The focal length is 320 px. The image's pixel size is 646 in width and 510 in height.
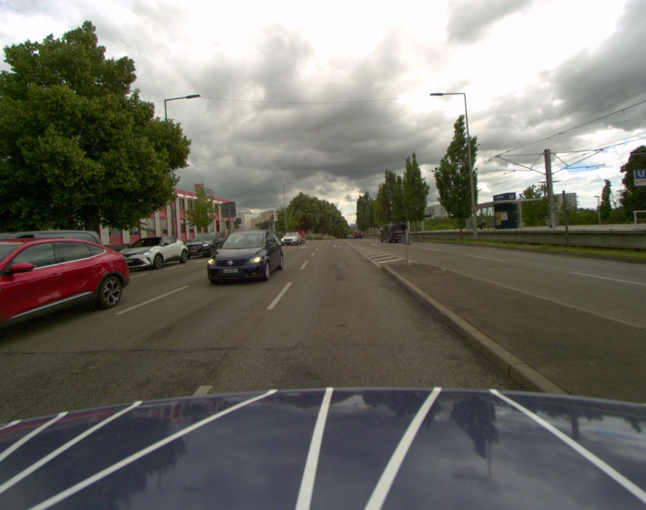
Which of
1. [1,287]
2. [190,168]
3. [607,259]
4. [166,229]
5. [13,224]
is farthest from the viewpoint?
[166,229]

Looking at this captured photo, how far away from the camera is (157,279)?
39.4 ft

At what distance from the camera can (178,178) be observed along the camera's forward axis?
66.9ft

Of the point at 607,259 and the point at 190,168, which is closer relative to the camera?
the point at 607,259

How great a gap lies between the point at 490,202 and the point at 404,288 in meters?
27.2

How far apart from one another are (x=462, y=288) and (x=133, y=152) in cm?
1488

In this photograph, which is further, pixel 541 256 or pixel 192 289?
pixel 541 256

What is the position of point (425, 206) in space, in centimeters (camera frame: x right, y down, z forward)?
(1150, -548, 3505)

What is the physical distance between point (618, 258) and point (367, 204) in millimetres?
64252

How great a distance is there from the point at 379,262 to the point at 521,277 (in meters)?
6.09

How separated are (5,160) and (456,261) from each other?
19723 mm

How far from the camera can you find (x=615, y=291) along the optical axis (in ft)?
23.7

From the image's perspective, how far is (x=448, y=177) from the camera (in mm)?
24903

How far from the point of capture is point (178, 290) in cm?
939

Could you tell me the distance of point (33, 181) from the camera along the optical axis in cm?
1294

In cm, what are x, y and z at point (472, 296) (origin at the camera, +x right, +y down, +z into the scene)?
(314, 85, 665)

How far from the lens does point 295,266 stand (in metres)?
14.2

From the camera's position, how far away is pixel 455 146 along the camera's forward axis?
82.9 feet

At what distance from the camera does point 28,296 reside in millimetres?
5154

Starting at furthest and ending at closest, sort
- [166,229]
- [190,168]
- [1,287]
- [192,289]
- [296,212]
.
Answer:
[296,212], [166,229], [190,168], [192,289], [1,287]

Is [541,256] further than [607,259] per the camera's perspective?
Yes

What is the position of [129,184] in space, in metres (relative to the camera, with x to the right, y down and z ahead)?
(-8.64, -3.21, 14.34)

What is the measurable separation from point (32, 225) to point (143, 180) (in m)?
4.56
